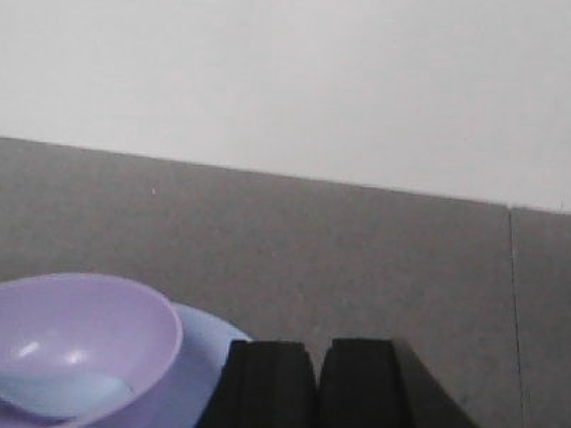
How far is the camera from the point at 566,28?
0.593 m

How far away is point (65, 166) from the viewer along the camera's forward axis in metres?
0.720

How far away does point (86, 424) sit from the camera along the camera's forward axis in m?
0.295

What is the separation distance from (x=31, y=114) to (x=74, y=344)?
44.2 centimetres

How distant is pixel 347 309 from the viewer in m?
0.487

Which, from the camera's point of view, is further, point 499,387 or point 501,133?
point 501,133

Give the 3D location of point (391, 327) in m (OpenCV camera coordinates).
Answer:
(0.071, 0.077, 0.469)

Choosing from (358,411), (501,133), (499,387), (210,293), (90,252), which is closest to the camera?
(358,411)

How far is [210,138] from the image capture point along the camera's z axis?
0.729 metres

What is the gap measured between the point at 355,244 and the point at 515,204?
187 millimetres

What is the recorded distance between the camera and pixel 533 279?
0.535 meters

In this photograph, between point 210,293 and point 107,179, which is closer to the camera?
point 210,293

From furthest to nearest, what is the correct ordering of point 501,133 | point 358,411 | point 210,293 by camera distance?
point 501,133, point 210,293, point 358,411

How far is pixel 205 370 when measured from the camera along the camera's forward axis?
391 mm

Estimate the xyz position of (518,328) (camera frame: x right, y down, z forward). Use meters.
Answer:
(0.159, 0.079, 0.472)

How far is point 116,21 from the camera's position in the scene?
27.75 inches

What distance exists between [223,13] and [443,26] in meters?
0.208

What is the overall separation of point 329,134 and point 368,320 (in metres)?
0.264

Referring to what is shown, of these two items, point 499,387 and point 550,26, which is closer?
point 499,387

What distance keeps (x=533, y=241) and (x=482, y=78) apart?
15.5 cm

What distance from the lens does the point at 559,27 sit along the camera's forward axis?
59.4cm

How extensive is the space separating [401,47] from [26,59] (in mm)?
394

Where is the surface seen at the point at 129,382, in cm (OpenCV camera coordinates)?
(-8.5, 9.2, 38.6)
